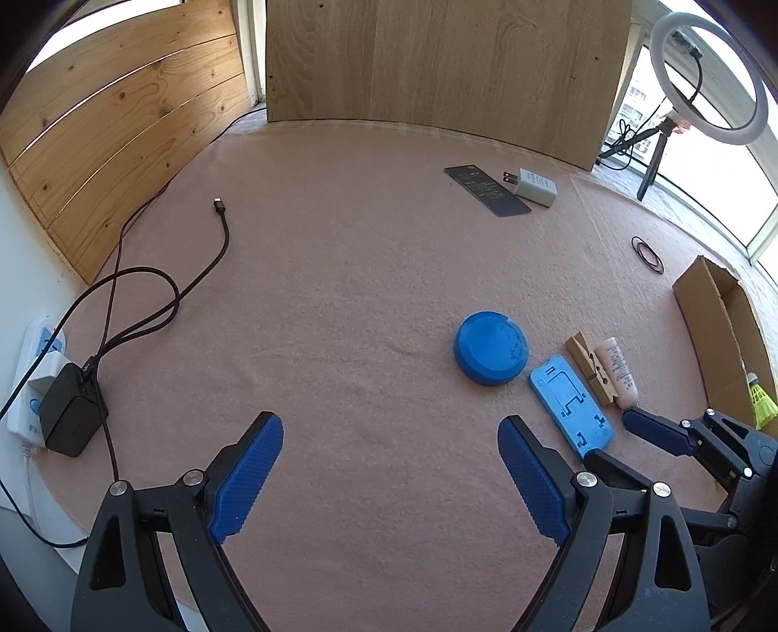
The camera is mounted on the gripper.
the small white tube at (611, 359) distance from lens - 7.0 inches
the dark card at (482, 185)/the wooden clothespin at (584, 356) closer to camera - the wooden clothespin
